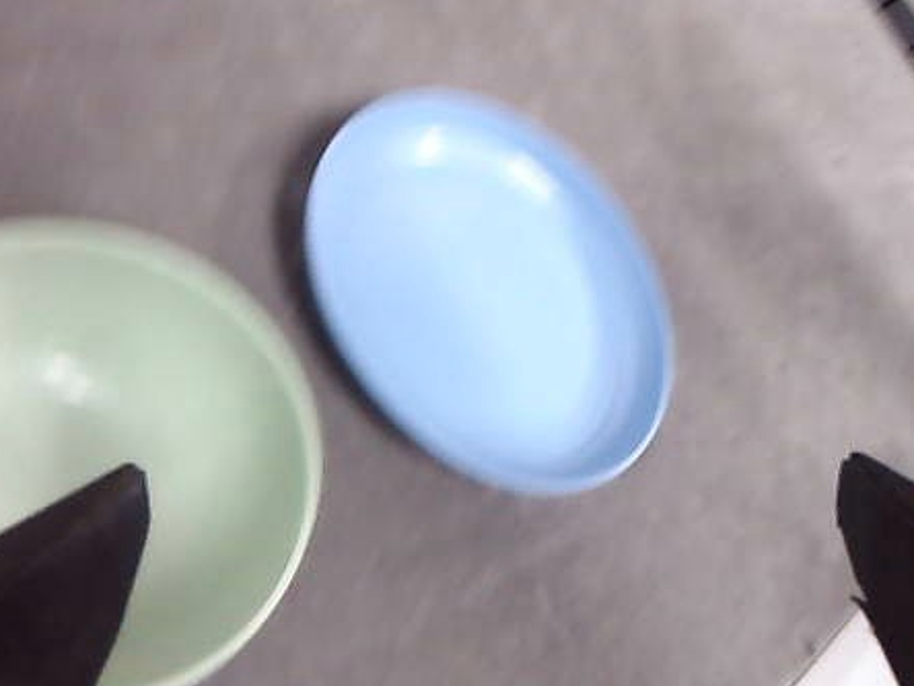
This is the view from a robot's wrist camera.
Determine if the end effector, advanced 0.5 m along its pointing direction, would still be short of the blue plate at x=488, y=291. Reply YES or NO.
NO
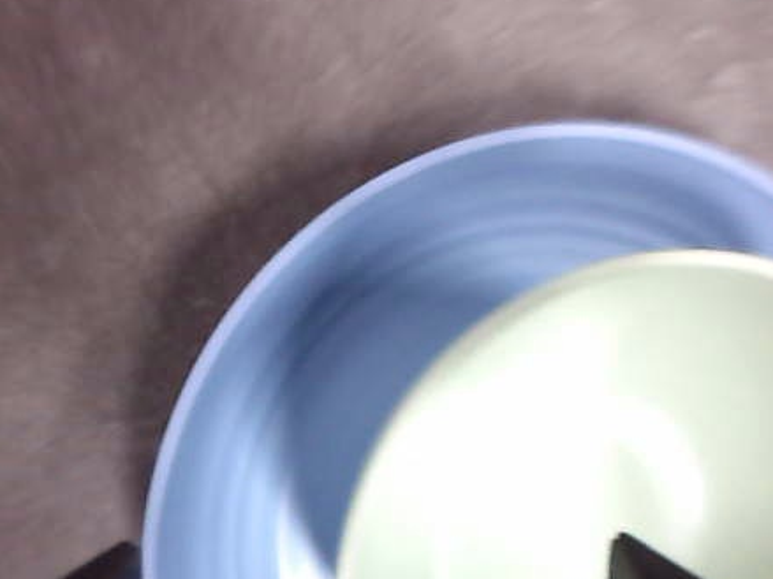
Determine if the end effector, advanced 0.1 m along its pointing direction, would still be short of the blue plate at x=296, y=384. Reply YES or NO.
NO
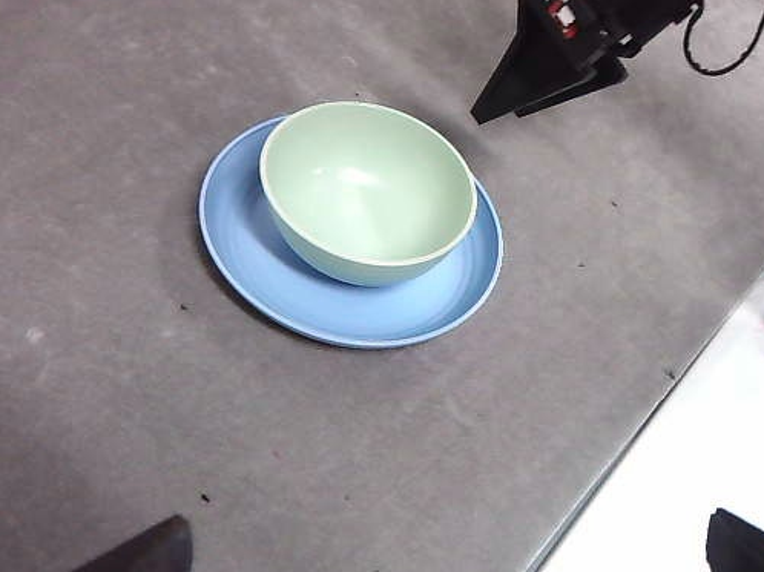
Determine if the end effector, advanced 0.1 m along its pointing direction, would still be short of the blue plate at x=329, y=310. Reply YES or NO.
YES
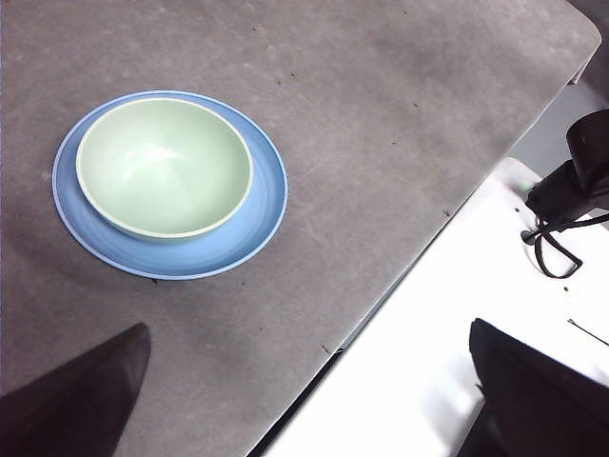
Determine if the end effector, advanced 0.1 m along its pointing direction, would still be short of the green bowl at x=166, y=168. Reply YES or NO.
YES
